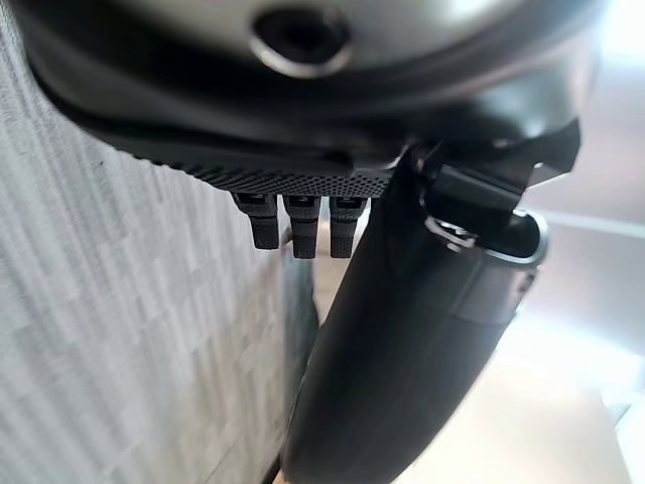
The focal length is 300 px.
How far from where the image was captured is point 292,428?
0.114 m

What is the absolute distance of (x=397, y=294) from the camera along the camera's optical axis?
0.240 ft

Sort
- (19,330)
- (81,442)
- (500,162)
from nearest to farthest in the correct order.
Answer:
(500,162), (19,330), (81,442)

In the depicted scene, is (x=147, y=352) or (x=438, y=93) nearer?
(x=438, y=93)

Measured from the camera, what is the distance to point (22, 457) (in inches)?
24.28

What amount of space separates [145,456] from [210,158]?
120.5cm

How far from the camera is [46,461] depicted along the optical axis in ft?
2.184

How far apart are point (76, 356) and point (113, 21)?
0.877m

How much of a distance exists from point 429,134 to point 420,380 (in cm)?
6.0

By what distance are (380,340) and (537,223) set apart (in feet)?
0.184

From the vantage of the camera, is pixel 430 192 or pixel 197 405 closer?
pixel 430 192

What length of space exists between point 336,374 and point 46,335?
0.806 metres

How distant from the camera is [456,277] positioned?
6.9cm

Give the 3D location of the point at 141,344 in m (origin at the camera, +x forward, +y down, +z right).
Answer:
(0.829, 0.245, -0.530)

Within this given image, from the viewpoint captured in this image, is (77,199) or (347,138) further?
(77,199)

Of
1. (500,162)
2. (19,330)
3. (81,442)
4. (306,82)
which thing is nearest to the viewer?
(306,82)

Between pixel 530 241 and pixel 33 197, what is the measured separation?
0.769 metres

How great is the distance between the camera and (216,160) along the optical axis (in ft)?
0.232

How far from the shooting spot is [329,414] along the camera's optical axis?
9.3 centimetres

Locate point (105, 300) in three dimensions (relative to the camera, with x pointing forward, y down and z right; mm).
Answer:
(713, 110, -540)

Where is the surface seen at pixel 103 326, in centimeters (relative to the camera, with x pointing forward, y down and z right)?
(72.2, 17.1, -55.2)

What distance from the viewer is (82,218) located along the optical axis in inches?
24.81

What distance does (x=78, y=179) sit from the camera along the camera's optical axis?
0.605 meters
